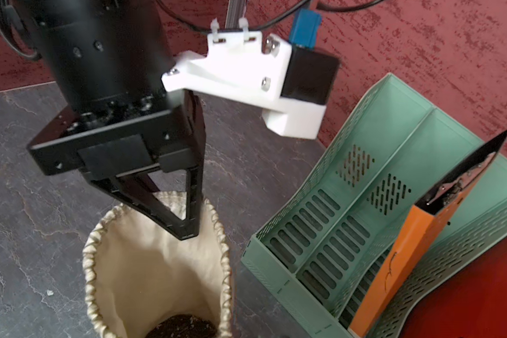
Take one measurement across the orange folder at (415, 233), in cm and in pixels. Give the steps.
Physical size ≈ 25.1 cm
Endpoints: (350, 323), (478, 148)
Apparent size = √((478 - 350)² + (323 - 148)²) = 217 px
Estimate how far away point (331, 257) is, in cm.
56.6
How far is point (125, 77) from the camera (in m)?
0.135
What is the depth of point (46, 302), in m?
0.409
